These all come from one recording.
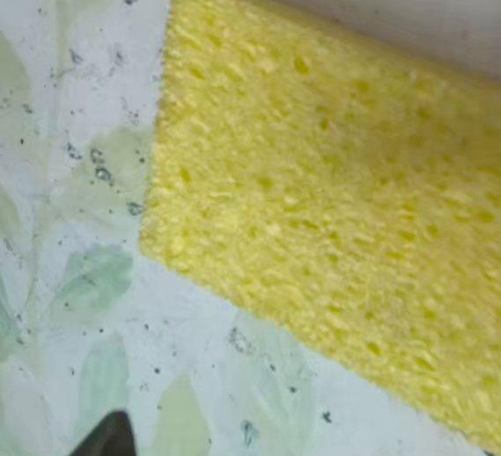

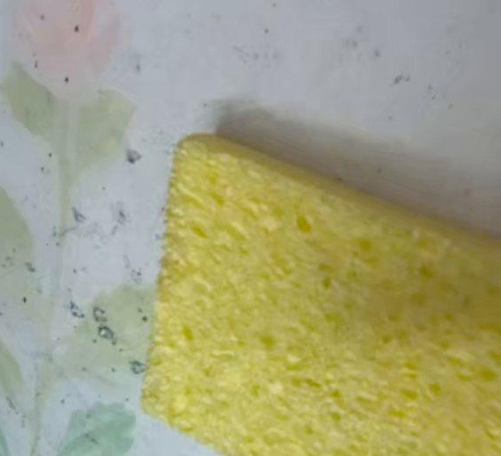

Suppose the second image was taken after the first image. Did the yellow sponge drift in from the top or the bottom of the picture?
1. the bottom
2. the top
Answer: 2
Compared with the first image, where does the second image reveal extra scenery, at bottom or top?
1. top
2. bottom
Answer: 1
